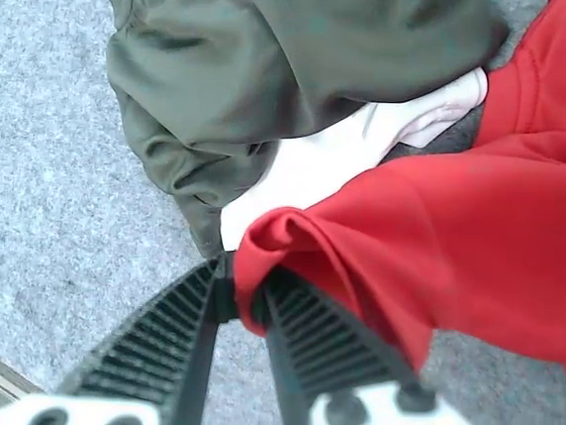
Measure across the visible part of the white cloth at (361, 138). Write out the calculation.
Real size ≈ 15.8 cm
Opposite edges: (221, 214), (484, 72)
Size in pixels = √((484 − 221)² + (214 − 72)²) = 299 px
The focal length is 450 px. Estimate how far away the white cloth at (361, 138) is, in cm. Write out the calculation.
Distance from the camera = focal length × real size / size in pixels = 450 × 15.8 / 299 = 23.8 cm
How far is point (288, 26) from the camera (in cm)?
20.1
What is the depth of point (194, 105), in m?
0.219
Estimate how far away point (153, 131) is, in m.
0.247
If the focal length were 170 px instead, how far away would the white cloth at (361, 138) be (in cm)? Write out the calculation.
Distance from the camera = focal length × real size / size in pixels = 170 × 15.8 / 299 = 9.0 cm
